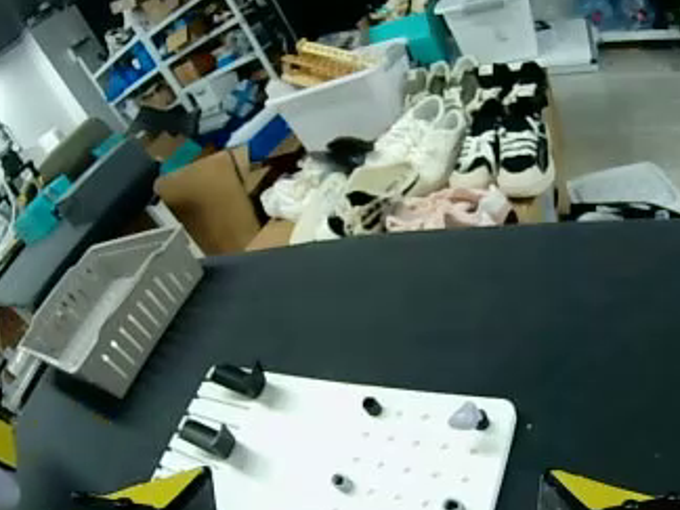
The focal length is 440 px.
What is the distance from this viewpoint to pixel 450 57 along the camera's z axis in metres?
1.33

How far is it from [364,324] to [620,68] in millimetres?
2714

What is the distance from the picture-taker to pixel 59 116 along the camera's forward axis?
13.629ft

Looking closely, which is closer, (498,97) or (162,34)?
(498,97)

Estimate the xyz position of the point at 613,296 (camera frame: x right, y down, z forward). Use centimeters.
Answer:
(20.5, 2.7, 28.7)

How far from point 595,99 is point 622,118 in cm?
28.8

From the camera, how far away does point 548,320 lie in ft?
0.99

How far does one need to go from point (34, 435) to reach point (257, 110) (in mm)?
3296

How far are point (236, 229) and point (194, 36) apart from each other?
2601 millimetres

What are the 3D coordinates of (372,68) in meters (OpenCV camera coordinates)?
(0.079, -0.513, 1.133)

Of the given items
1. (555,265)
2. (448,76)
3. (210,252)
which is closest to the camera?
(555,265)

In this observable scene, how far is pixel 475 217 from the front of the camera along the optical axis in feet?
2.28

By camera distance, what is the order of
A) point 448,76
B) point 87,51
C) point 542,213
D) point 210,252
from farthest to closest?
point 87,51 > point 210,252 > point 448,76 > point 542,213

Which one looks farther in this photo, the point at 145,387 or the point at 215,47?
the point at 215,47

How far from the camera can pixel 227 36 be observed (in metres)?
3.38

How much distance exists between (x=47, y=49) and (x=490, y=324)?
565.3 centimetres

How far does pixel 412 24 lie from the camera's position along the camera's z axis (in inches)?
51.79

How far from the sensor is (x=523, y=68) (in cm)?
107.2

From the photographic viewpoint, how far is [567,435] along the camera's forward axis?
230 mm

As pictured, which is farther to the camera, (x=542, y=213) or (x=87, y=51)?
(x=87, y=51)

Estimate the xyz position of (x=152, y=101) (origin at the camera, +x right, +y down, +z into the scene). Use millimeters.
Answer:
(-2020, -1686, 4276)

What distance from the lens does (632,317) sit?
26.6 cm

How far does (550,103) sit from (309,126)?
0.72 m
